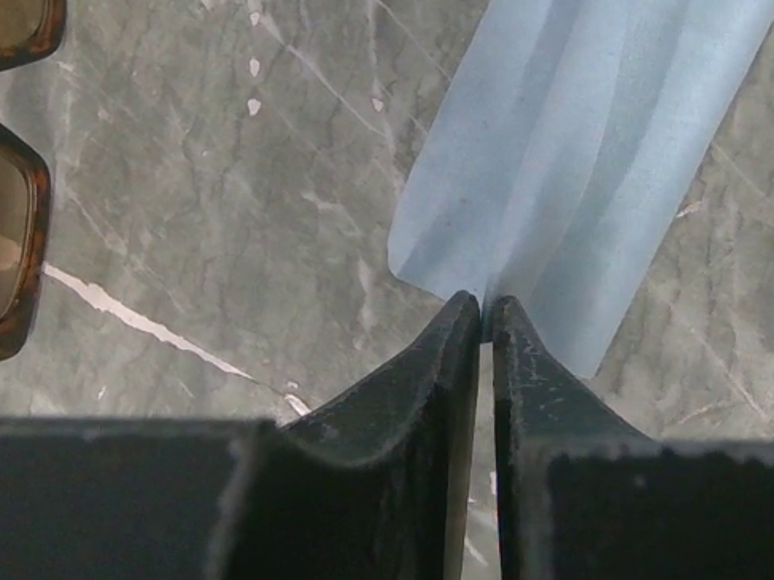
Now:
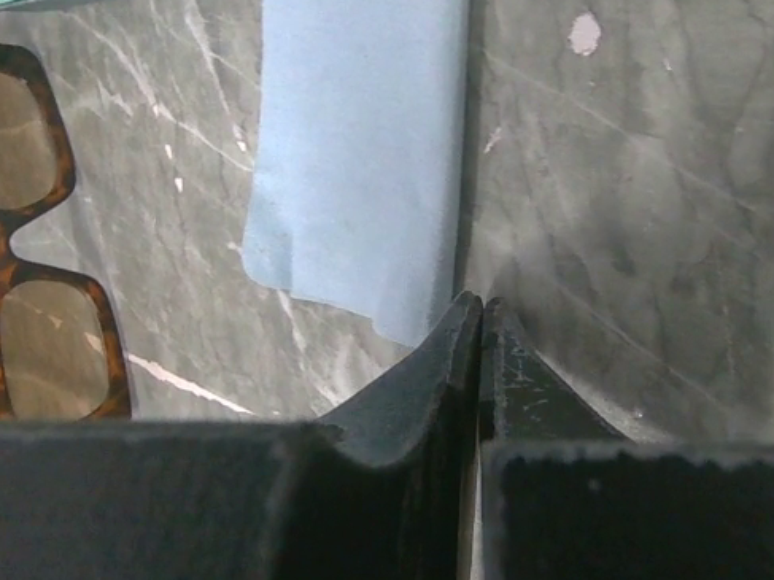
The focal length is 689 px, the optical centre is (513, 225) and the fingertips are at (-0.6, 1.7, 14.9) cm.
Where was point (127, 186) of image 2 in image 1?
[157, 78]
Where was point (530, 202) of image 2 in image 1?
[704, 270]
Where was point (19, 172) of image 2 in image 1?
[9, 2]
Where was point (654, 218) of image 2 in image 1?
out of view
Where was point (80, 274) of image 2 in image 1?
[34, 152]
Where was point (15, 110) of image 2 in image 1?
out of view
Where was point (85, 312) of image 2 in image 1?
[23, 200]
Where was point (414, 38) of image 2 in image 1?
[678, 108]
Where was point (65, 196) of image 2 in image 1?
[49, 52]
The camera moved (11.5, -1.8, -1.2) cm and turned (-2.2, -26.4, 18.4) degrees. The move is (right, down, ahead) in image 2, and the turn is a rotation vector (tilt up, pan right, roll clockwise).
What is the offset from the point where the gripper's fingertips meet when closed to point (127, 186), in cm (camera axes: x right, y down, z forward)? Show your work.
Match in image 1: (157, 78)
Lens distortion: small
Without the rotation = (157, 78) rotated by (2.2, 26.4, -18.4) degrees = (468, 129)
Shift in x = 468 - 127 = 341 px
Pixels from centre = 468 - 513 = -45 px
Depth = (focal length * move right - pixels from centre * move ahead) / shift = (689 * 11.5 - (-45) * (-1.2)) / 341 = (7923.5 - 54) / 341 = 7869.5 / 341 = 23.1 cm
Right of the camera = (x - centre x) * depth / focal length = (127 - 513) * 23.1 / 689 = -12.9 cm
Down from the camera = (y - centre y) * depth / focal length = (186 - 225) * 23.1 / 689 = -1.3 cm
From the fingertips = (right, down, depth) - fingertips = (-12.9, -1.3, 23.1) - (-0.6, 1.7, 14.9) = (-12.3, -3.0, 8.2) cm
Would the fingertips close on that exact spot? no
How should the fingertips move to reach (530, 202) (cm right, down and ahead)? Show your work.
Match in image 1: (704, 270)
Lens distortion: small
Without the rotation = (704, 270) rotated by (2.2, 26.4, -18.4) degrees = (1126, 110)
Shift in x = 1126 - 530 = 596 px
Pixels from centre = 1126 - 513 = 613 px
Depth = (focal length * move right - pixels from centre * move ahead) / shift = (689 * 11.5 - 613 * (-1.2)) / 596 = (7923.5 - (-735.6)) / 596 = 8659.1 / 596 = 14.5 cm
Right of the camera = (x - centre x) * depth / focal length = (530 - 513) * 14.5 / 689 = 0.4 cm
Down from the camera = (y - centre y) * depth / focal length = (202 - 225) * 14.5 / 689 = -0.5 cm
From the fingertips = (right, down, depth) - fingertips = (0.4, -0.5, 14.5) - (-0.6, 1.7, 14.9) = (1.0, -2.2, -0.4) cm
Would the fingertips close on that exact spot? maybe
